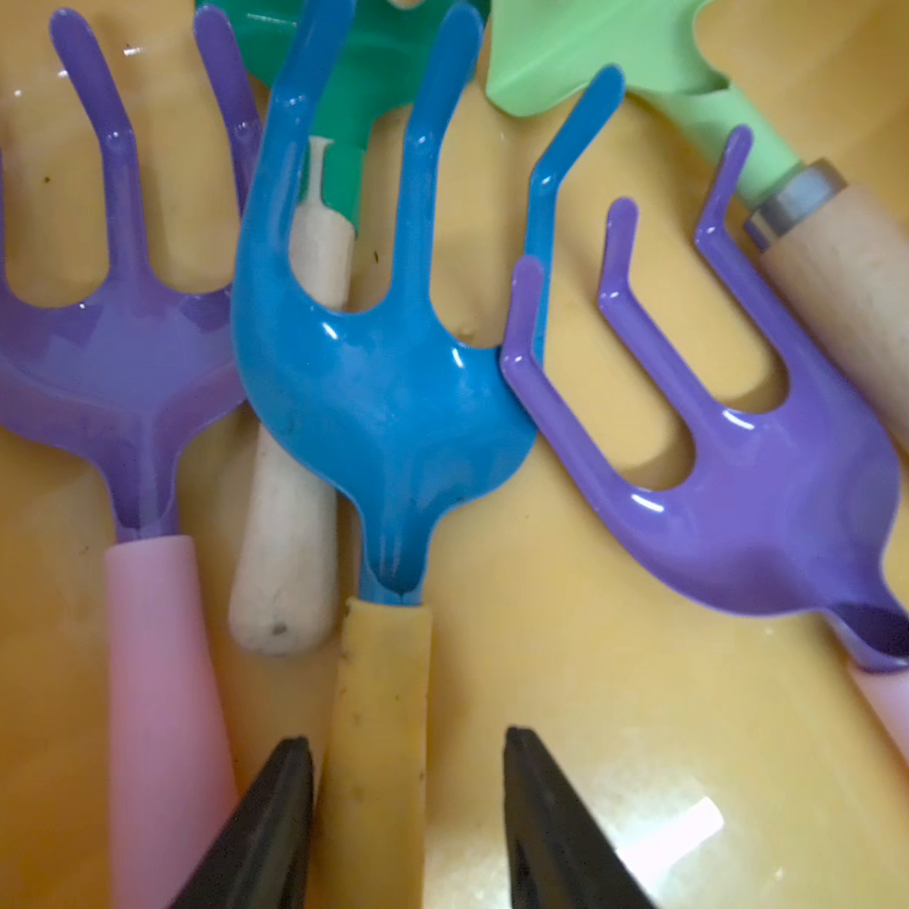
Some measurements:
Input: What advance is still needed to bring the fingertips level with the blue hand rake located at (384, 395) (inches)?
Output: 1.5 in
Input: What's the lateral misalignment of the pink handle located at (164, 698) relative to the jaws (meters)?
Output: 0.046 m to the left
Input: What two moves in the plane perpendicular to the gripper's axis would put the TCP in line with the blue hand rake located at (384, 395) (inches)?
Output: 0.2 in to the left / 2.0 in up
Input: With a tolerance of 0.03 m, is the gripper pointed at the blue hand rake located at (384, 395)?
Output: no
